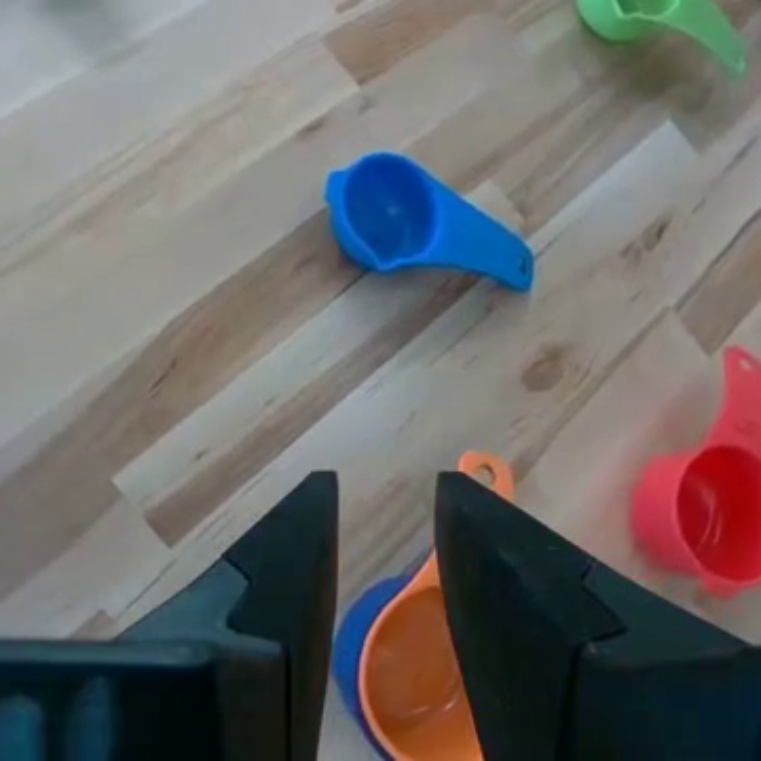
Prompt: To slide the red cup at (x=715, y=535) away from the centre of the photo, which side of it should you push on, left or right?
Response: left

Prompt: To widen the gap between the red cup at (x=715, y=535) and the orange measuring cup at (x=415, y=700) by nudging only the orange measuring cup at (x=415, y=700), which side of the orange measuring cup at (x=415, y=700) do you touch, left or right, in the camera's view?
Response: right

